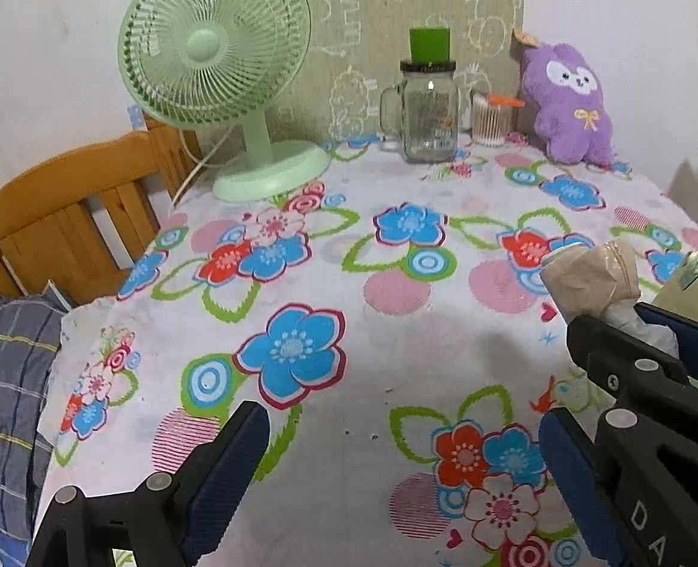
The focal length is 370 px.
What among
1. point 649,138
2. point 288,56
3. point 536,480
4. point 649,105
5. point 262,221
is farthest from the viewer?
point 649,138

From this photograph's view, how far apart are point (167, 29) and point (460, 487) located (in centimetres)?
45.7

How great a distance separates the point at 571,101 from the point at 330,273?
0.429 meters

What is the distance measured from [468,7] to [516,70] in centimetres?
13.8

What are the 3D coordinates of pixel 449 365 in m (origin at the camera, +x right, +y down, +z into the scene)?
(0.066, 0.054, 0.233)

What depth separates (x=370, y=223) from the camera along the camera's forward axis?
37.8 centimetres

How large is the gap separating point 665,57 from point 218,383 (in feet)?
2.914

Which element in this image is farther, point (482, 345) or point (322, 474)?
point (482, 345)

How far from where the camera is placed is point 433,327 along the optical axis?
26.1cm

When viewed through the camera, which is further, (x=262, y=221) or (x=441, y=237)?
(x=262, y=221)

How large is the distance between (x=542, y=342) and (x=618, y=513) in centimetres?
21.1

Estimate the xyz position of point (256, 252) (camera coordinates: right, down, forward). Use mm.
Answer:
(-94, -32, 369)

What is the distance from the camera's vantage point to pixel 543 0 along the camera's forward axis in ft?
1.343

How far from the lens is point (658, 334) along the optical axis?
0.090 m

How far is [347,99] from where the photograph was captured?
551mm

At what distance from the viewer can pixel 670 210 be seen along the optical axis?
34.3 centimetres

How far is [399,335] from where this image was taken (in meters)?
0.260

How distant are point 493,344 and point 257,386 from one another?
0.544 feet

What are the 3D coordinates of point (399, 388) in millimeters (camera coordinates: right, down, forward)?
(31, 67, 226)

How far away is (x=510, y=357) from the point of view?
0.751 feet

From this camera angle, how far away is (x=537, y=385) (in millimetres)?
208

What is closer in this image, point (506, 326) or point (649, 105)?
point (506, 326)

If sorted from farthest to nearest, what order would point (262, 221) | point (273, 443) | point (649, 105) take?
point (649, 105) → point (262, 221) → point (273, 443)
